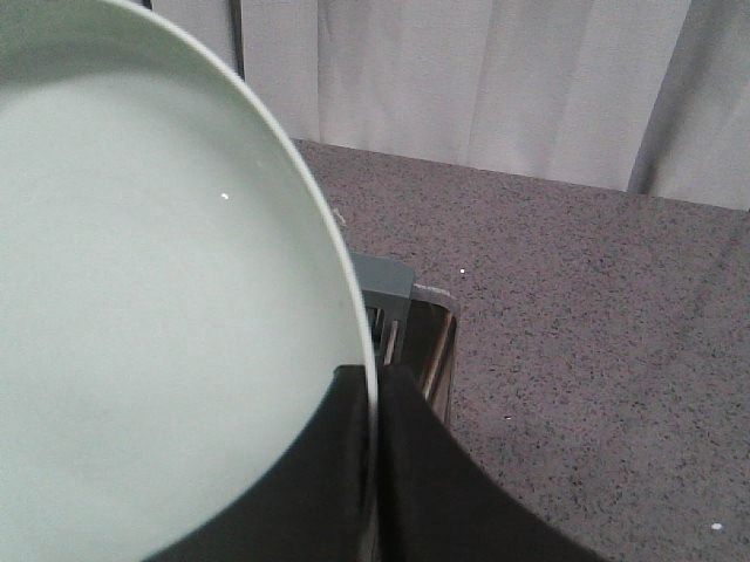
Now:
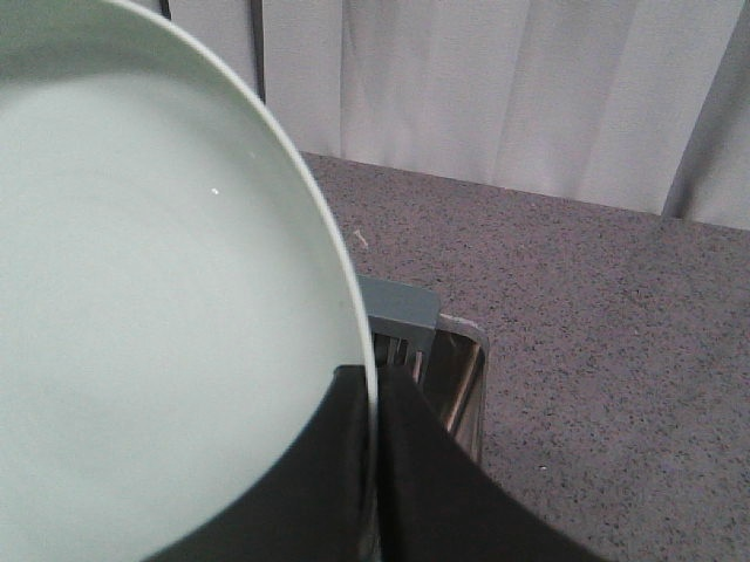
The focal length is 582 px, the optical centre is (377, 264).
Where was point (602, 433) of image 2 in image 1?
[564, 387]
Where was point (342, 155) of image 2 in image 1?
[321, 138]
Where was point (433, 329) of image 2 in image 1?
[407, 298]
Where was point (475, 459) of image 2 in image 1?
[445, 412]
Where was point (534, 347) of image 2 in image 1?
[503, 312]
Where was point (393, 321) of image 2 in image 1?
[369, 291]
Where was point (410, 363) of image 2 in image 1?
[387, 332]
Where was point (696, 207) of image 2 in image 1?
[658, 183]
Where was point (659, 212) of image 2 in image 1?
[623, 189]
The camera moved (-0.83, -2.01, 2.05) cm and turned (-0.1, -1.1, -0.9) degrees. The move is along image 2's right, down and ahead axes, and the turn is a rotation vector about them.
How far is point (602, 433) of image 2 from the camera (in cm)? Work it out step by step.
Same point in image 1: (564, 387)
Lens distortion: small
With the camera's turn undone = (564, 387) rotated by (0.1, 1.1, 0.9) degrees = (574, 390)
Shift in y = 390 - 433 = -43 px
Pixels from centre = 390 - 264 = 126 px
Depth = (focal length * move down - pixels from centre * move ahead) / shift = (582 * (-2.01) - 126 * 2.05) / (-43) = (-1169.82 - 258.3) / (-43) = -1428.12 / (-43) = 33.2 cm
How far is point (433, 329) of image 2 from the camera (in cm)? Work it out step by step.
Same point in image 1: (407, 298)
Lens distortion: small
With the camera's turn undone = (407, 298) rotated by (0.1, 1.1, 0.9) degrees = (418, 298)
Shift in y = 298 - 329 = -31 px
Pixels from centre = 298 - 264 = 34 px
Depth = (focal length * move down - pixels from centre * move ahead) / shift = (582 * (-2.01) - 34 * 2.05) / (-31) = (-1169.82 - 69.7) / (-31) = -1239.52 / (-31) = 40.0 cm
